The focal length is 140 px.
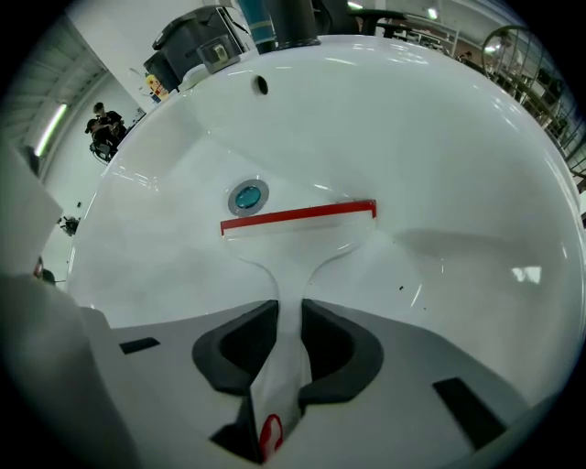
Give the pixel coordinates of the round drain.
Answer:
(248, 197)

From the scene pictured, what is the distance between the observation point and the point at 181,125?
0.192 metres

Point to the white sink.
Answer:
[477, 137]
